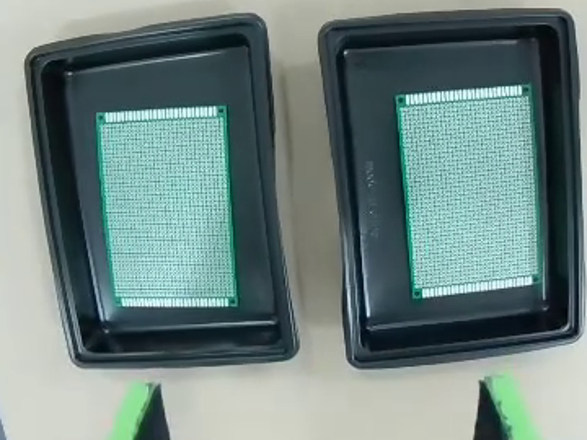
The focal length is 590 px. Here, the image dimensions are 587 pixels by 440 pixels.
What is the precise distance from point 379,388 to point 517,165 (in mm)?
161

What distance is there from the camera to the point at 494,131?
0.32 meters

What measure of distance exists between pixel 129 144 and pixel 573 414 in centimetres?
33.5

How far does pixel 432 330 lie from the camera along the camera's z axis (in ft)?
1.10

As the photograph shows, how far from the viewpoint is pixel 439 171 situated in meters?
0.32

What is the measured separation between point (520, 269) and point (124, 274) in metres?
0.24

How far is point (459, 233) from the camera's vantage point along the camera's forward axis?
1.087 ft

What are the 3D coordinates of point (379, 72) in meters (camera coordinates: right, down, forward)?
(0.047, -0.082, 0.316)

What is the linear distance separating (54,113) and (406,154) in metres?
0.20

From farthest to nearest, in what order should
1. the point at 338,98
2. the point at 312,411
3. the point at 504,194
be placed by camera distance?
1. the point at 312,411
2. the point at 504,194
3. the point at 338,98

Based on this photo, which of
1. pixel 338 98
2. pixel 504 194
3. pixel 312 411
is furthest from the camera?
pixel 312 411

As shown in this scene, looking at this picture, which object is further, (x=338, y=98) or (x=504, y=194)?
(x=504, y=194)

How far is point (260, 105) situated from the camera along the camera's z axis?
11.73 inches

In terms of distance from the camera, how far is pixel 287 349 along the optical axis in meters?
0.32

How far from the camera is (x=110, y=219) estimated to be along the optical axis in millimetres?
345

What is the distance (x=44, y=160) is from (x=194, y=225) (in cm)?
9.5

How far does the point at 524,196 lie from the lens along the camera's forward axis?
323 mm

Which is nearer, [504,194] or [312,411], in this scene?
[504,194]

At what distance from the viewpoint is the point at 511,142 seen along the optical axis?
317 mm

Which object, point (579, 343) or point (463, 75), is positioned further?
point (579, 343)

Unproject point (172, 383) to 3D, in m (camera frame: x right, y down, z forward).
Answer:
(-0.079, 0.106, 0.367)

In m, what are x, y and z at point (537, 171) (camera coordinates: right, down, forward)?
(0.140, -0.028, 0.319)

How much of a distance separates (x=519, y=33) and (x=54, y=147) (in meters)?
0.27
